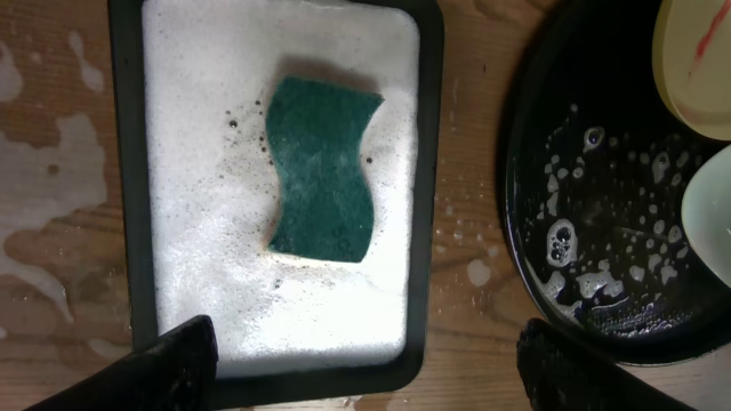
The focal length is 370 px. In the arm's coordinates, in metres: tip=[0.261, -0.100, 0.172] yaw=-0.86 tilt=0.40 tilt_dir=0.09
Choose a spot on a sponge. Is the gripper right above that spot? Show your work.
Sponge: at (322, 169)
Going straight down, the gripper lands at: (313, 228)
Gap right in the picture ≈ 0.006 m
Gap up in the picture ≈ 0.038 m
Picture right, in the arm's axes = (cos(yaw), sin(yaw)) = (cos(-0.86), sin(-0.86)) = (0.652, -0.758)
Picture up, in the arm's axes = (-sin(yaw), cos(yaw)) = (0.758, 0.652)
Move = gap right * picture right + gap up * picture up = 0.006 * (0.652, -0.758) + 0.038 * (0.758, 0.652) = (0.033, 0.020) m
Target = tip + move = (0.261, -0.100) + (0.033, 0.020) = (0.294, -0.080) m
Distance to move = sqrt(0.033^2 + 0.020^2) = 0.039 m
Lined up (within 0.02 m)? 0.039 >= 0.02, so no
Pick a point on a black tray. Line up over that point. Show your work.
Black tray: at (594, 171)
Going straight down, the gripper lands at: (313, 228)
Gap right in the picture ≈ 0.235 m
Gap up in the picture ≈ 0.035 m
Picture right, in the arm's axes = (cos(yaw), sin(yaw)) = (cos(-0.86), sin(-0.86)) = (0.652, -0.758)
Picture up, in the arm's axes = (-sin(yaw), cos(yaw)) = (0.758, 0.652)
Move = gap right * picture right + gap up * picture up = 0.235 * (0.652, -0.758) + 0.035 * (0.758, 0.652) = (0.180, -0.155) m
Target = tip + move = (0.261, -0.100) + (0.180, -0.155) = (0.441, -0.255) m
Distance to move = sqrt(0.180^2 + (-0.155)^2) = 0.238 m
Already lined up (within 0.02 m)? 0.238 >= 0.02, so no
